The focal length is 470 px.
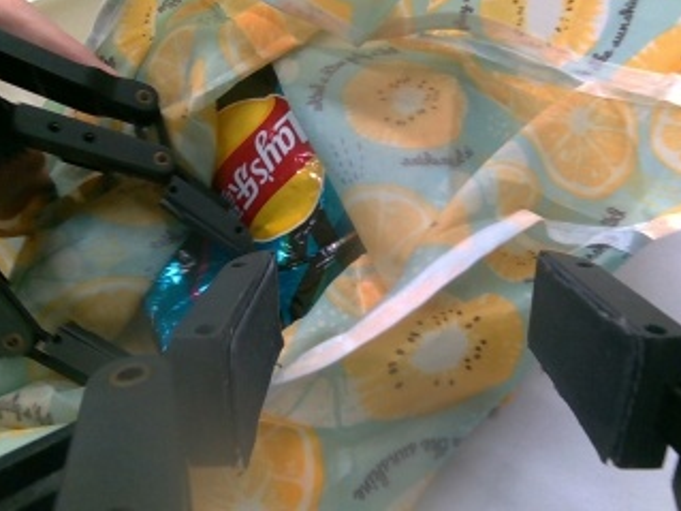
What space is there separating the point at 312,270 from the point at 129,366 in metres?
0.10

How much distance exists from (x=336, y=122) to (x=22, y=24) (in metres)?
0.12

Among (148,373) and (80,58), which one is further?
(80,58)

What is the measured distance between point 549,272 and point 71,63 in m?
0.17

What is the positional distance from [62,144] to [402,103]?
0.380 ft

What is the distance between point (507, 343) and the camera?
4.96 inches

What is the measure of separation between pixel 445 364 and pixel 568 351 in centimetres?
5.9

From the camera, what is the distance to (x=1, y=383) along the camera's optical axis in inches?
5.64

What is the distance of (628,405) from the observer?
0.209ft

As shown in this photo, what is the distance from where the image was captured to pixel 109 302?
177 millimetres

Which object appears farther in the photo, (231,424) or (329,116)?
(329,116)

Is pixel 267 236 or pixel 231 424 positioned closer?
pixel 231 424

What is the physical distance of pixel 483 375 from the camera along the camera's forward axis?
5.11 inches

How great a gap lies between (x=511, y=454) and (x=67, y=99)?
0.643 feet

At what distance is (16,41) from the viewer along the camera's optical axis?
159 mm

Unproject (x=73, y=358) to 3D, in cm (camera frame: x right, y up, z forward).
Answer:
(-7.9, -3.0, 14.1)

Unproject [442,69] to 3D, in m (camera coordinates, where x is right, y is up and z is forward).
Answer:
(0.038, 0.068, 0.167)

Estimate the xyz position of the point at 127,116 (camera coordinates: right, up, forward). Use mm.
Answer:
(-79, 52, 175)

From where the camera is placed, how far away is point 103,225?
0.18 meters

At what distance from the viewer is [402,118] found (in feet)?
0.55

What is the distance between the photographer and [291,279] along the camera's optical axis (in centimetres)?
17.1
